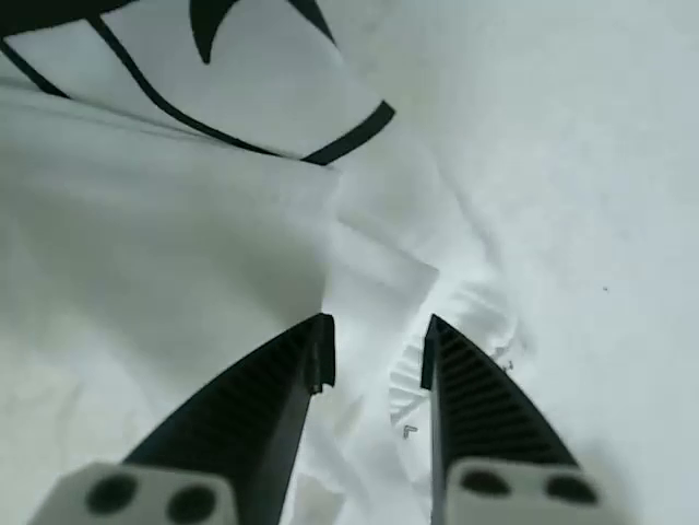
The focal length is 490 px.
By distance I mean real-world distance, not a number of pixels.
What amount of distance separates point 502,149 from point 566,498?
0.103m

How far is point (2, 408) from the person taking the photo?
5.75 inches

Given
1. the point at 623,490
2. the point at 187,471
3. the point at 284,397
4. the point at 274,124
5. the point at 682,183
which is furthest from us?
the point at 623,490

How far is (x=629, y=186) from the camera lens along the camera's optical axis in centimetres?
15.8

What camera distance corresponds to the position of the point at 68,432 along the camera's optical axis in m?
0.152

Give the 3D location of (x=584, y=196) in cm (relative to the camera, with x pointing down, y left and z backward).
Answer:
(-2.1, -7.1, -15.6)

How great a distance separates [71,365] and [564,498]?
0.447ft

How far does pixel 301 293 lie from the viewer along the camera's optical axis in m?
0.145

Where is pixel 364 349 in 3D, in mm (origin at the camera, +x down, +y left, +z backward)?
(27, -1, -151)

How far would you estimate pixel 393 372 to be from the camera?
0.509 ft

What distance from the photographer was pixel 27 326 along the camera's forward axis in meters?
0.140

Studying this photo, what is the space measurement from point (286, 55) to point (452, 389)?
0.308 feet

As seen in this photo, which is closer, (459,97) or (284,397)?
(284,397)

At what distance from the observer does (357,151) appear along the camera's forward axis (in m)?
0.141

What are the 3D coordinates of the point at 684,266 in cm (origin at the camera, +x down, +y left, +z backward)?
(0.1, -11.1, -17.0)

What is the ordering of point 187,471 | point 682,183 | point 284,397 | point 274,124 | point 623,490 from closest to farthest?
point 187,471
point 284,397
point 274,124
point 682,183
point 623,490

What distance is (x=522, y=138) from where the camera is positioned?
0.148 metres

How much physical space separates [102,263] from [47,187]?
0.077 ft

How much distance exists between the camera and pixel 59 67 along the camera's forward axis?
12.3 centimetres

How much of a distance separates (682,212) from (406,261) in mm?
95

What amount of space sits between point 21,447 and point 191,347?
6.2cm

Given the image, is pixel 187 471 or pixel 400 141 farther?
pixel 400 141

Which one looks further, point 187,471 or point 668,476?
point 668,476
